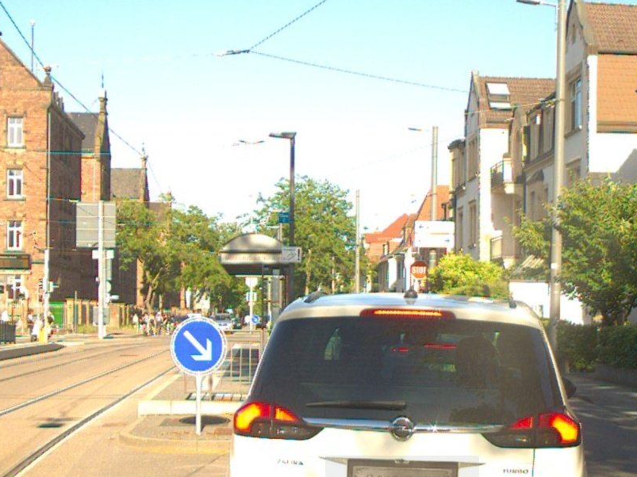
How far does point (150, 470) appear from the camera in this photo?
12.7 m

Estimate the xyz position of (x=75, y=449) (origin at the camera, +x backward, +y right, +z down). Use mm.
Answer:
(-14462, -2748, 2283)

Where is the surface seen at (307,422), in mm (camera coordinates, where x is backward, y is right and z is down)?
(-5827, -50, 803)

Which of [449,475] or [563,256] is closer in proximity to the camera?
[449,475]

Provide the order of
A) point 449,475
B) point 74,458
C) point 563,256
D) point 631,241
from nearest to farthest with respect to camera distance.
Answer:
point 449,475 < point 74,458 < point 631,241 < point 563,256

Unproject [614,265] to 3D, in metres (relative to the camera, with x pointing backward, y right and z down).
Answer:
(-34.99, 8.12, 0.69)

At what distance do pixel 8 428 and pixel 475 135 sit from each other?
176 feet

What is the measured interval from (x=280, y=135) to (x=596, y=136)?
1061 inches

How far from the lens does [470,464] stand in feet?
18.8

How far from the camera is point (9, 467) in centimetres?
1293

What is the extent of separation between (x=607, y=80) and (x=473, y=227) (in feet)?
66.2

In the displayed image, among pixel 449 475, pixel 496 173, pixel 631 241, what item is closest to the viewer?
pixel 449 475

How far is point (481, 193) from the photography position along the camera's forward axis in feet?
220

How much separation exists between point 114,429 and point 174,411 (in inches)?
37.9

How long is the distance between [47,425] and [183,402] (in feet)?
6.28

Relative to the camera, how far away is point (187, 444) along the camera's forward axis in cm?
1443

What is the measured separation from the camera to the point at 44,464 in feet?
42.8

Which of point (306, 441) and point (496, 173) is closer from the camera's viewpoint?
point (306, 441)

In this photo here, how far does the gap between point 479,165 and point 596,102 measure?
712 inches

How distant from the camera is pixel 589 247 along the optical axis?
34.9 meters

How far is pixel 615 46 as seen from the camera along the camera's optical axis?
50330 mm

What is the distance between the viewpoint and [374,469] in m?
5.78
